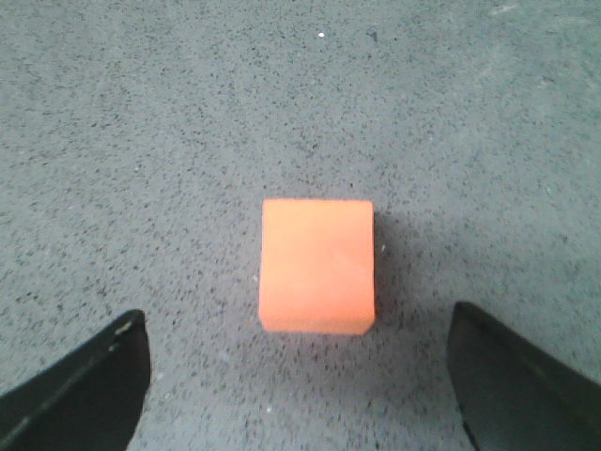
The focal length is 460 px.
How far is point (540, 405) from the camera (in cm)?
7.6
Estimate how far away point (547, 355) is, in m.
0.086
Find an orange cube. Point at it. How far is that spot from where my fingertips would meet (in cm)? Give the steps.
Where the fingertips would meet: at (309, 341), depth ≈ 11.7 cm
Orange cube: at (315, 288), depth ≈ 23.1 cm
Ahead = object depth - fingertip depth = 23.1 - 11.7 = 11.4 cm
Right of the fingertips ≈ 0.6 cm
Down from the fingertips ≈ 0.5 cm
Straight-line distance = √(ahead² + right² + down²) = √(11.4² + 0.6² + 0.5²) = 11.4 cm
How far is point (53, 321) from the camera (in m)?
0.284
